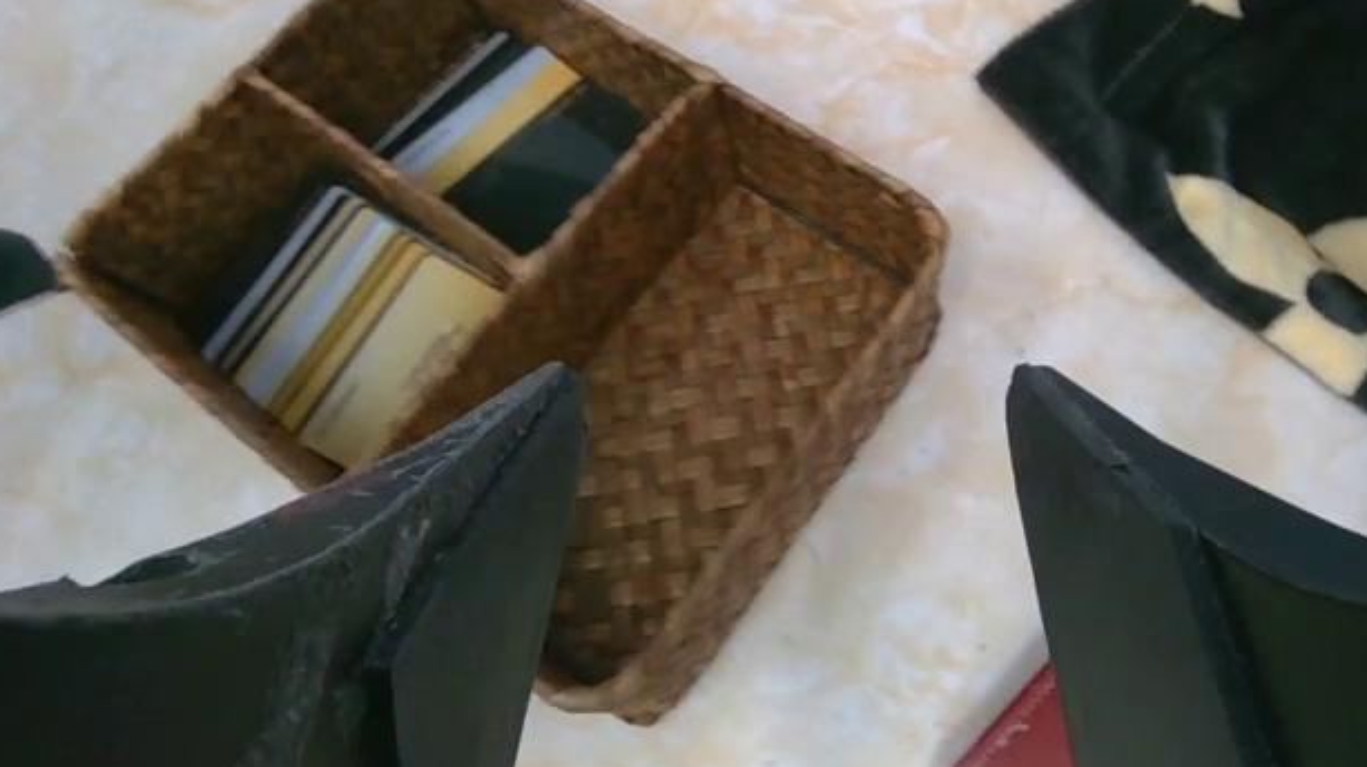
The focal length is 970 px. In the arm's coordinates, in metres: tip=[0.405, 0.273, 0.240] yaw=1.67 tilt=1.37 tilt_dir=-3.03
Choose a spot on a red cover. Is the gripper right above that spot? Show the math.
Red cover: pixel (1031, 734)
Spot straight below the gripper: (849, 606)
Offset right in the image ≈ 0.058 m
Offset up in the image ≈ -0.043 m
Image right, in the arm's axes = (cos(yaw), sin(yaw)) = (cos(1.67), sin(1.67)) = (-0.099, 0.995)
Image up, in the arm's axes = (-sin(yaw), cos(yaw)) = (-0.995, -0.099)
Move = offset right · image right + offset up · image up = 0.058 · (-0.099, 0.995) + (-0.043) · (-0.995, -0.099) = (0.037, 0.062) m
New position = tip + move = (0.405, 0.273) + (0.037, 0.062) = (0.442, 0.335) m
Distance to move = √(0.037² + 0.062²) = 0.072 m
Lined up (within 0.02 m)? 0.072 ≥ 0.02, so no
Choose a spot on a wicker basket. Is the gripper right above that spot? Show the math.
Wicker basket: pixel (723, 288)
Spot straight below the gripper: (849, 606)
Offset right in the image ≈ -0.049 m
Offset up in the image ≈ 0.121 m
Image right, in the arm's axes = (cos(yaw), sin(yaw)) = (cos(1.67), sin(1.67)) = (-0.099, 0.995)
Image up, in the arm's axes = (-sin(yaw), cos(yaw)) = (-0.995, -0.099)
Move = offset right · image right + offset up · image up = -0.049 · (-0.099, 0.995) + 0.121 · (-0.995, -0.099) = (-0.116, -0.061) m
New position = tip + move = (0.405, 0.273) + (-0.116, -0.061) = (0.289, 0.212) m
Distance to move = √((-0.116)² + (-0.061)²) = 0.131 m
Lined up (within 0.02 m)? 0.131 ≥ 0.02, so no
